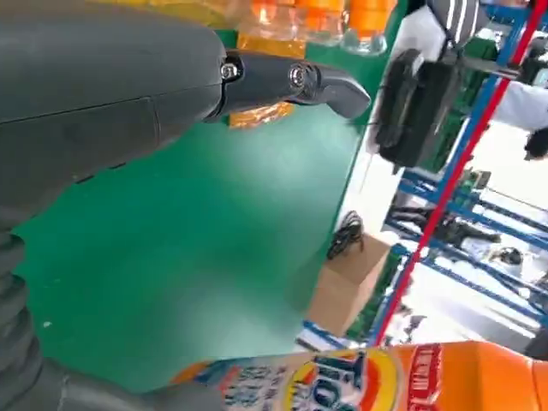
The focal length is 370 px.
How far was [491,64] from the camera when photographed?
183.7 cm

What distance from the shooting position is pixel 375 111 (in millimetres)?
774

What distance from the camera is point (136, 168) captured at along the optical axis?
330 mm

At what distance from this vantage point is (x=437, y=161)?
86.74 inches

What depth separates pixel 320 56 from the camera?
51.7 cm
